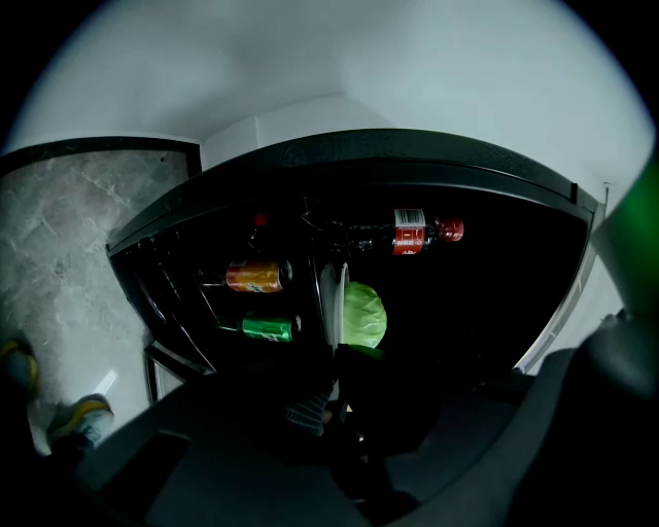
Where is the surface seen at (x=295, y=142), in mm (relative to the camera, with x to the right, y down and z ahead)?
(-18, -61, 65)

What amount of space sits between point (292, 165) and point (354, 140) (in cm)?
3.3

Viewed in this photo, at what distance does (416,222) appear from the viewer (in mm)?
126

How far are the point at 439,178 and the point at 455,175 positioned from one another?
10 millimetres

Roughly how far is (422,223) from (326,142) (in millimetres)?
108

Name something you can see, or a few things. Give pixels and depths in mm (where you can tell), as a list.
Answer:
- cabbage (363, 315)
- cola bottle (416, 231): 128 mm
- green can (268, 328)
- plate (331, 297)
- orange can (255, 275)

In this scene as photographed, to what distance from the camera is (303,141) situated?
0.212ft

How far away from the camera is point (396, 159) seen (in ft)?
0.206

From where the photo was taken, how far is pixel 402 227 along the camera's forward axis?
12.8cm

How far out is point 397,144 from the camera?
60 millimetres

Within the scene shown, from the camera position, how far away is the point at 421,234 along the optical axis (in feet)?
0.423

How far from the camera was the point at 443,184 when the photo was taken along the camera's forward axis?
2.51 inches

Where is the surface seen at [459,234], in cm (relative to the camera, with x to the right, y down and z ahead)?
(13.6, -3.1, 13.5)

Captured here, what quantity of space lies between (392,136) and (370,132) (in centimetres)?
1.1

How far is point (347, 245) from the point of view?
0.144m
